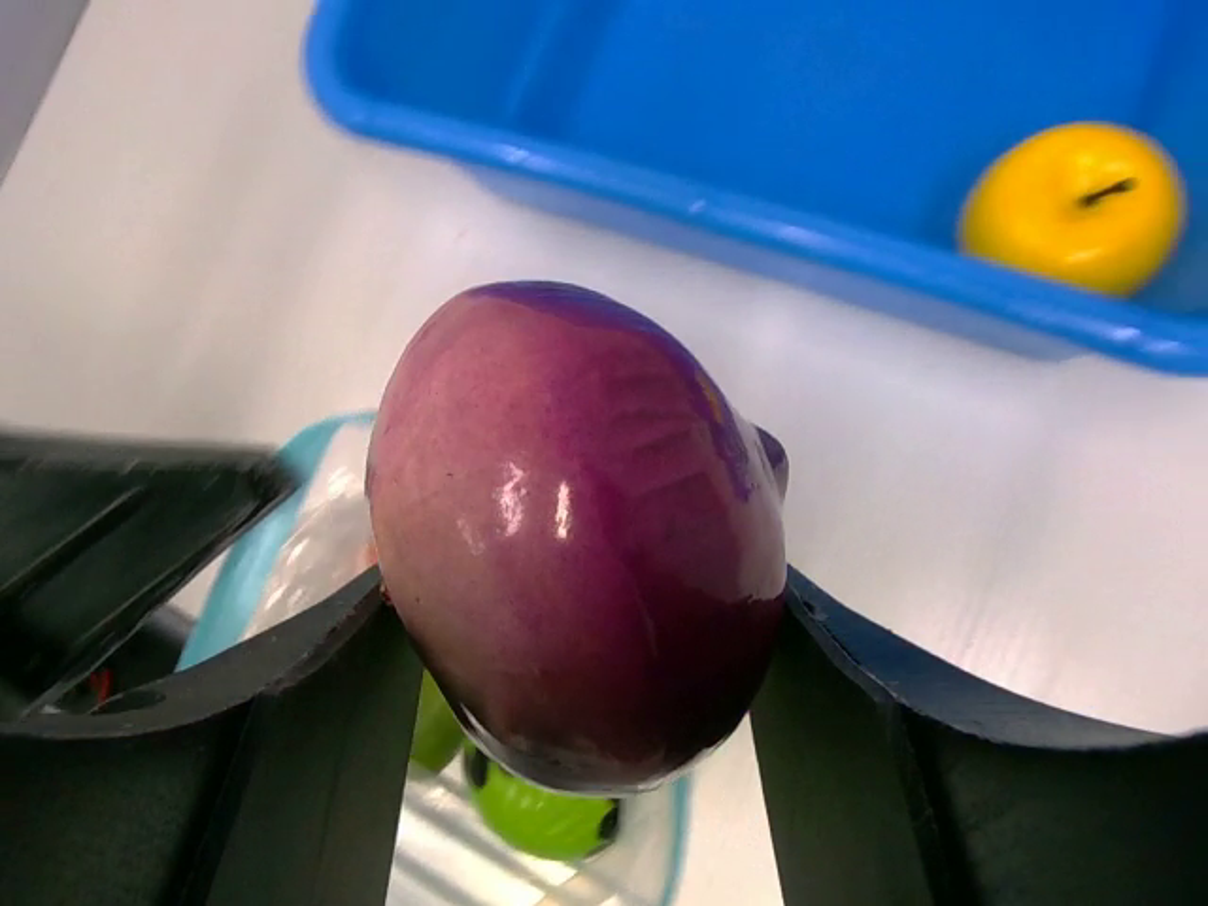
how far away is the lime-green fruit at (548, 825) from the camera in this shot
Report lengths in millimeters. 281 mm.
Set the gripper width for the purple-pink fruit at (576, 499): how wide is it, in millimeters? 57 mm.
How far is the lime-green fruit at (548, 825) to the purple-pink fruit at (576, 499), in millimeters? 238 mm.
